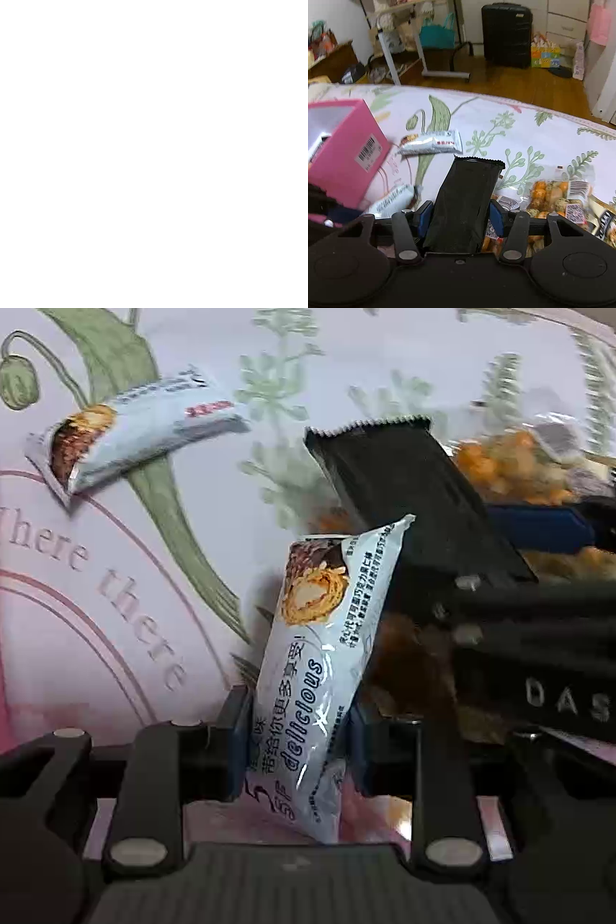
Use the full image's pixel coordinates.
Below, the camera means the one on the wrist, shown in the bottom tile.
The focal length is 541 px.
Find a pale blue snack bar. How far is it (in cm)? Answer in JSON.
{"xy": [322, 659], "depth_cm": 13.1}
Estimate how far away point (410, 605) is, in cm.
16.0
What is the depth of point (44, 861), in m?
0.054
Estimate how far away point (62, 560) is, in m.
0.217
